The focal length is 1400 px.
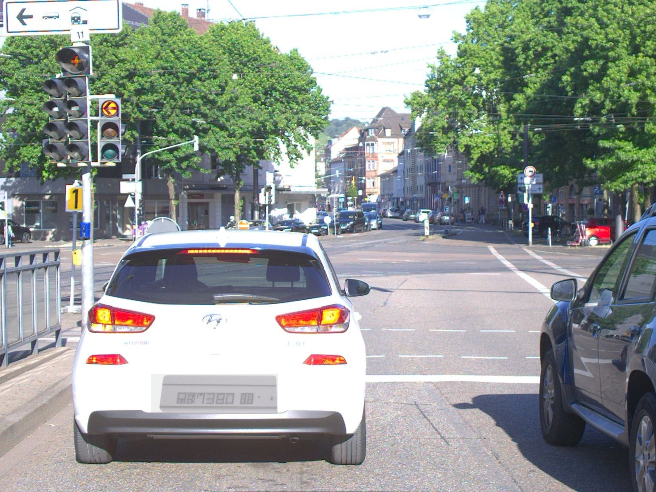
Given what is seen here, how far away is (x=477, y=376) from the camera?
14.1 metres

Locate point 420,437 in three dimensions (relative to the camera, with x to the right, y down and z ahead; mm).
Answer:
(660, 1354, 10031)

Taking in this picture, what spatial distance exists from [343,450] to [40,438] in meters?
2.59

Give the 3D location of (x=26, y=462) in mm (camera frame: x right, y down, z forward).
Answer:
(-1927, 1371, 8950)

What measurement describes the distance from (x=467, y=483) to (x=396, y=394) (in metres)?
4.25

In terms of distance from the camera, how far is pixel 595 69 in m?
68.6

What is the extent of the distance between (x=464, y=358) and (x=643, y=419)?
8657mm

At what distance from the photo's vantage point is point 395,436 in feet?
33.3

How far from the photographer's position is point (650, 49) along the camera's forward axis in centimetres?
6752

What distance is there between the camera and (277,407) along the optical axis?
26.5 ft

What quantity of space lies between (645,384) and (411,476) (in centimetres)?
188

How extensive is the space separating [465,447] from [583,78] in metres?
60.6

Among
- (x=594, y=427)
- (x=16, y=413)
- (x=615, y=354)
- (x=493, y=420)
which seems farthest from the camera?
(x=493, y=420)

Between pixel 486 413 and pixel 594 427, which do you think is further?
pixel 486 413

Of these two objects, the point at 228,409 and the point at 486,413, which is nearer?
the point at 228,409

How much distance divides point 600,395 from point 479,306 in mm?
17381

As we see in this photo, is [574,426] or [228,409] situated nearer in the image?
[228,409]

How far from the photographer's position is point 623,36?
212 ft

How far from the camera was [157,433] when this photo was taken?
26.4ft

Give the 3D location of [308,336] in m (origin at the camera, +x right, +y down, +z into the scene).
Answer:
(-0.11, 0.52, 8.19)

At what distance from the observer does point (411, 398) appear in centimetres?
1220

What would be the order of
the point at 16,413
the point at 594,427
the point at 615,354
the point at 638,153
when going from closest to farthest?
the point at 615,354, the point at 594,427, the point at 16,413, the point at 638,153

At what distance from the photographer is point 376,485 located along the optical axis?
8.22 meters
